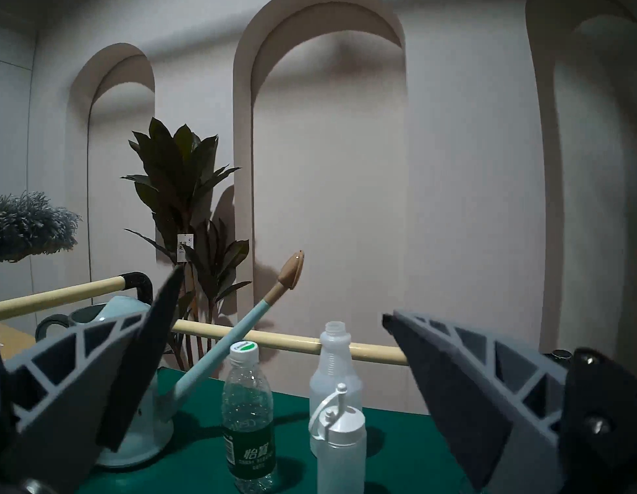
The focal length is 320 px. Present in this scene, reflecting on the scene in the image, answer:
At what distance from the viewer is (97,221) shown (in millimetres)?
1946

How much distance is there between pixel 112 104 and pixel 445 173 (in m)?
2.06

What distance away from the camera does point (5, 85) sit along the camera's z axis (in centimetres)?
154.4

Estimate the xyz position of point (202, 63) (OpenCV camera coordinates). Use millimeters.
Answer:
(-572, -921, 1448)

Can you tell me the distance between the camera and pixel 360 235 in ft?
5.02

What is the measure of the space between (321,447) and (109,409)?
302mm

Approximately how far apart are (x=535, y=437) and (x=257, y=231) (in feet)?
5.45

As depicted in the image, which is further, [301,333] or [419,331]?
[301,333]

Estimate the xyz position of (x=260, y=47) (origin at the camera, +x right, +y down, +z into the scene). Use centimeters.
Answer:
(-29.7, -106.2, 156.4)

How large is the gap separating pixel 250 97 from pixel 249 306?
110.7cm

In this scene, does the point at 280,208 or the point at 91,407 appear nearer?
the point at 91,407

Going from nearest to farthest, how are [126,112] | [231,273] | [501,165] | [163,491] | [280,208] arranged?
[163,491]
[501,165]
[231,273]
[280,208]
[126,112]

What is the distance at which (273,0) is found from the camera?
1340 mm

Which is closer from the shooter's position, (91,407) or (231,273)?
(91,407)

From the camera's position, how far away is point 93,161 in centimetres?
192.0

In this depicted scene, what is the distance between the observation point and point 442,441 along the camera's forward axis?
459mm

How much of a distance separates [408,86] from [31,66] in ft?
8.39

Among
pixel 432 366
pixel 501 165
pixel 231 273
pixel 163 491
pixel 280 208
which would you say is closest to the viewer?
pixel 432 366

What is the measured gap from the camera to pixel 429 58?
1.21 m

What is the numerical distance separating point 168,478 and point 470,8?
66.79 inches

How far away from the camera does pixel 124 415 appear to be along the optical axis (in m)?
0.08

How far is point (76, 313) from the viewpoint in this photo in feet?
1.28

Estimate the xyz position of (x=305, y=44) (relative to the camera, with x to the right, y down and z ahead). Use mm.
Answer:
(-53, -1029, 1507)
